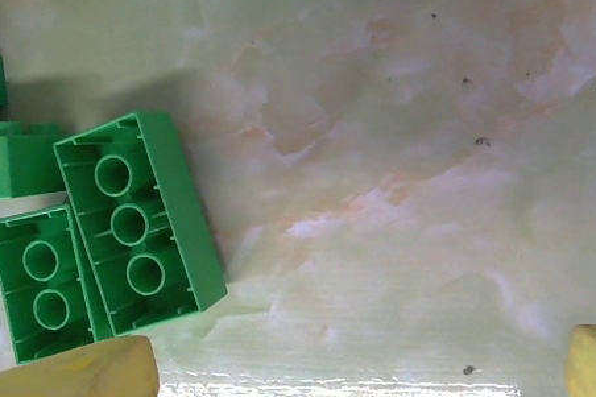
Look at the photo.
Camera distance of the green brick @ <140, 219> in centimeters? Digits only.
16.3
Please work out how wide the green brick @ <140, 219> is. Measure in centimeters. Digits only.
3.7
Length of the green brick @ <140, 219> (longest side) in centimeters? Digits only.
6.3
